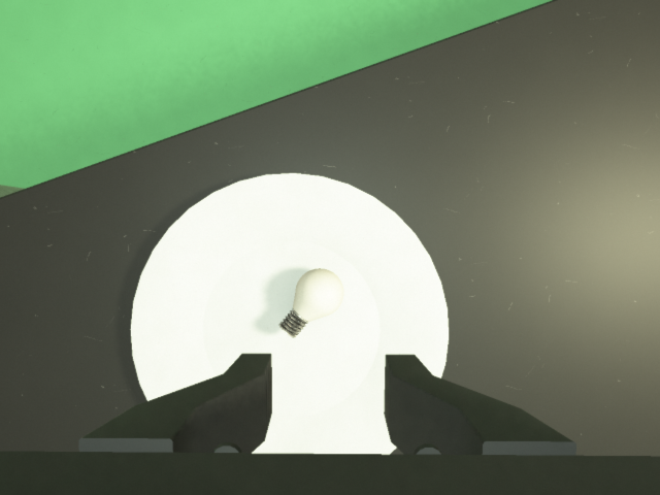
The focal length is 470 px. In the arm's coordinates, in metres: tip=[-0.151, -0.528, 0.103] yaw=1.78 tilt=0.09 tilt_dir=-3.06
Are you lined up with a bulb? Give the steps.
Bulb: pixel (312, 299)
Where the gripper would land: (326, 296)
Gap right in the image ~ -0.010 m
Gap up in the image ~ -0.003 m
Image right, in the arm's axes = (cos(yaw), sin(yaw)) = (cos(1.78), sin(1.78)) = (-0.208, 0.978)
Image up, in the arm's axes = (-sin(yaw), cos(yaw)) = (-0.978, -0.208)
Move = gap right * image right + gap up * image up = -0.010 * (-0.208, 0.978) + (-0.003) * (-0.978, -0.208) = (0.005, -0.009) m
Goal = tip + move = (-0.151, -0.528) + (0.005, -0.009) = (-0.146, -0.537) m
Distance to move = sqrt(0.005**2 + (-0.009)**2) = 0.010 m
Lined up (within 0.02 m)? 0.010 < 0.02, so yes
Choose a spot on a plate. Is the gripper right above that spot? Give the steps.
Plate: pixel (249, 288)
Where the gripper would land: (326, 296)
Gap right in the image ~ -0.061 m
Gap up in the image ~ 0.001 m
Image right, in the arm's axes = (cos(yaw), sin(yaw)) = (cos(1.78), sin(1.78)) = (-0.208, 0.978)
Image up, in the arm's axes = (-sin(yaw), cos(yaw)) = (-0.978, -0.208)
Move = gap right * image right + gap up * image up = -0.061 * (-0.208, 0.978) + 0.001 * (-0.978, -0.208) = (0.012, -0.060) m
Goal = tip + move = (-0.151, -0.528) + (0.012, -0.060) = (-0.139, -0.588) m
Distance to move = sqrt(0.012**2 + (-0.060)**2) = 0.061 m
Lined up (within 0.02 m)? 0.061 >= 0.02, so no
